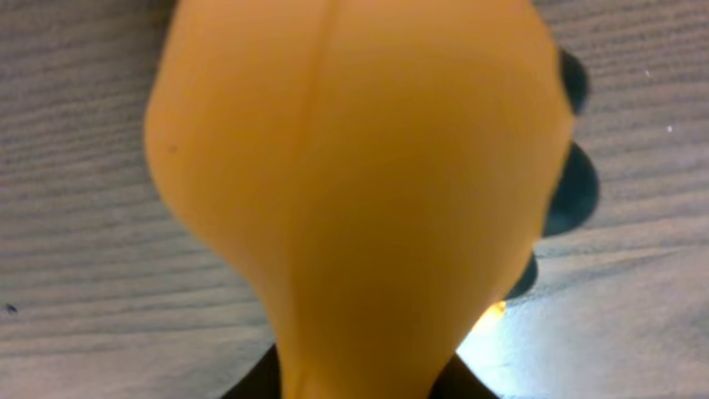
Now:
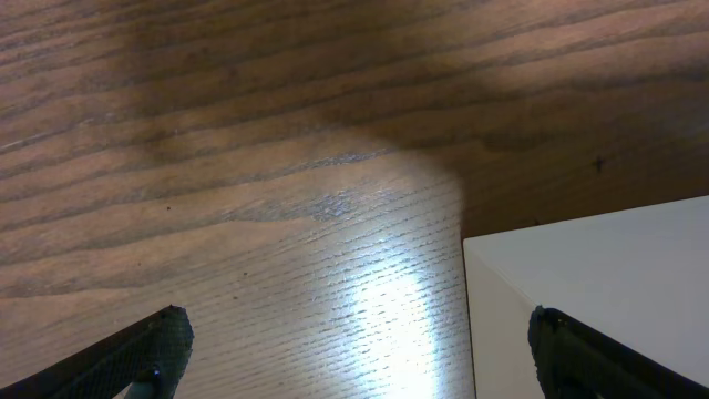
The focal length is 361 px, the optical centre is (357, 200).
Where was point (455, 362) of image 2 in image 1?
out of view
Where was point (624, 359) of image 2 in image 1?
on the gripper
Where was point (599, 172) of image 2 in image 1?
out of view
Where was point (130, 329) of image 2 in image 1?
on the gripper
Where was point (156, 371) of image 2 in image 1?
on the gripper
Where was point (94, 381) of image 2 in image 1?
on the gripper
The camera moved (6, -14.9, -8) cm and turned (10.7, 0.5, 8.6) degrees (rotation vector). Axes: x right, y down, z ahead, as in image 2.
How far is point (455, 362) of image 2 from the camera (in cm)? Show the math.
Match in image 1: out of view, so can't triangulate
Depth by eye: about 17.8 cm
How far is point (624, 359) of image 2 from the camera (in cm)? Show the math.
Match in image 1: it moves with the camera, so can't triangulate
Depth by eye: about 6.2 cm
